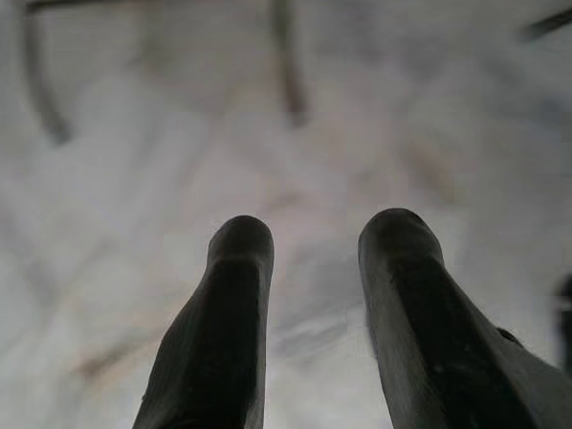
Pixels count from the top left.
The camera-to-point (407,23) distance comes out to 759 millimeters.
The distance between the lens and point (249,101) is 749 millimeters.
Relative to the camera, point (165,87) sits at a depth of 777 millimeters.
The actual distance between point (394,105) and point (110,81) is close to 564 millimeters.
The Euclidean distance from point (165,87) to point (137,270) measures 359 millimeters.
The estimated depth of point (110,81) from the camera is 792 millimeters.
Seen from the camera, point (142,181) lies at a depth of 756 millimeters.
